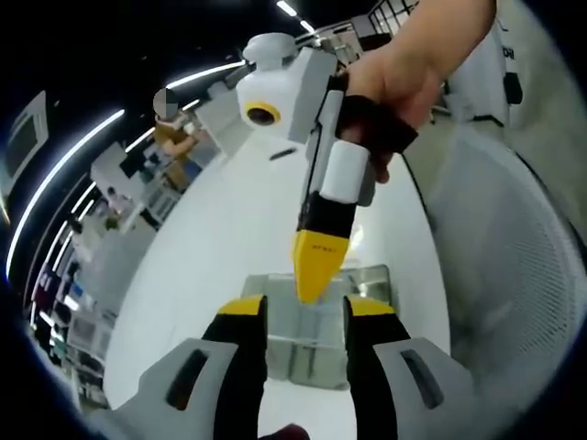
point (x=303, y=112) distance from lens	0.12 m
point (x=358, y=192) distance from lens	0.10 m
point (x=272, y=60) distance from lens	0.11 m
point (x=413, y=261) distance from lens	0.26 m
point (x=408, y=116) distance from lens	0.13 m
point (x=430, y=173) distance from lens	1.37 m
